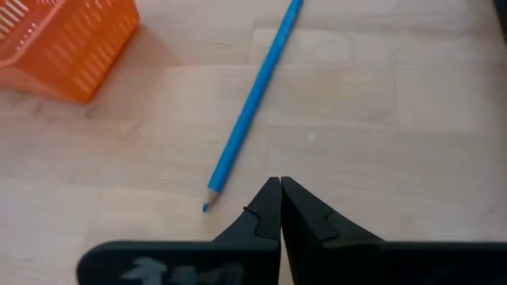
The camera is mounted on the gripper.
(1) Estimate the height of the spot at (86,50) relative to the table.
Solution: It's 1.2 inches up.
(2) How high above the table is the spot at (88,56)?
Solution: It's 1.1 inches up.
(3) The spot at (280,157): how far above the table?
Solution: It's 0.0 inches up.
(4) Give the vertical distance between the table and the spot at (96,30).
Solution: Its height is 1.3 inches.
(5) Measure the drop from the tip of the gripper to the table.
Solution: I'd estimate 1.2 inches.
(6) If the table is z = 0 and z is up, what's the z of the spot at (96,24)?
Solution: It's 1.4 inches up.
